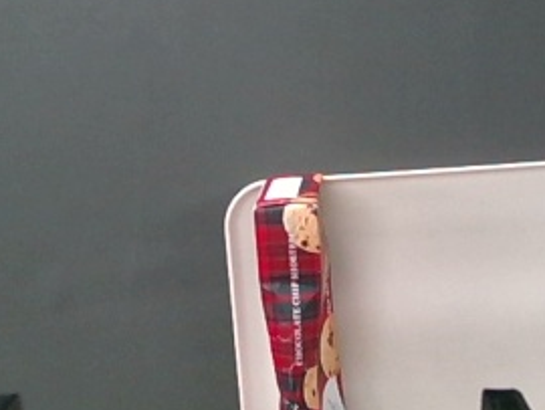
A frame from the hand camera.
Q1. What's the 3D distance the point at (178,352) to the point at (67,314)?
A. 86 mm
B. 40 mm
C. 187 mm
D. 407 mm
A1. A

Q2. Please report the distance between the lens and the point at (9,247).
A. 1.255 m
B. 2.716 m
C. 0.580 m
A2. C

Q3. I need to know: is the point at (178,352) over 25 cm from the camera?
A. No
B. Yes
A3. B

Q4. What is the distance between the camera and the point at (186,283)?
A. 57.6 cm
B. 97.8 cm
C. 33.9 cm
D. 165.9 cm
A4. A

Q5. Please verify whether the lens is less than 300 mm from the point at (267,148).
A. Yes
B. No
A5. B

